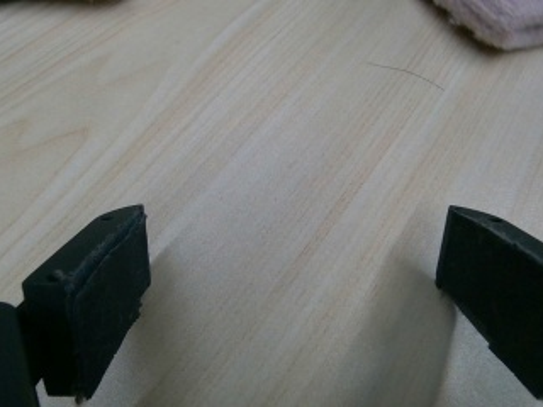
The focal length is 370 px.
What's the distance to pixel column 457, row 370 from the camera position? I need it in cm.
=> 9.6 cm
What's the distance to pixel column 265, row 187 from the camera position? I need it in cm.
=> 11.9 cm
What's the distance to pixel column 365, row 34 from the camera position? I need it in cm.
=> 15.3 cm
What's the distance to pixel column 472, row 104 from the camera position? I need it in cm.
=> 13.7 cm
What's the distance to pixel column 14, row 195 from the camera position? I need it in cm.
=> 11.4 cm
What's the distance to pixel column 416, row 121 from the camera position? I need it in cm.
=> 13.3 cm
